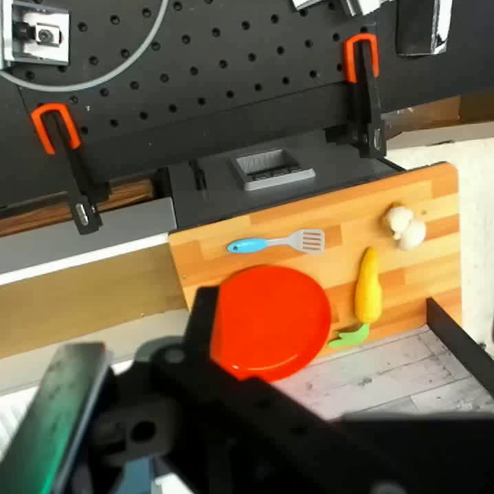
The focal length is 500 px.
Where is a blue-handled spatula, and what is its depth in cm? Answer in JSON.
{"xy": [276, 243], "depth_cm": 67.1}
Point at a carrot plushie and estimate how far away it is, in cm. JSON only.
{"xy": [369, 291], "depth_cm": 73.0}
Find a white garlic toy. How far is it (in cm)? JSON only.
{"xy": [406, 226], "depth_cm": 70.8}
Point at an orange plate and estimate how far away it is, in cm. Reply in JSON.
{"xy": [276, 322], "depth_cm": 71.8}
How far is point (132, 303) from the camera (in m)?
0.767
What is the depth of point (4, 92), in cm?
40.9
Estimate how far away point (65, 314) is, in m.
0.749
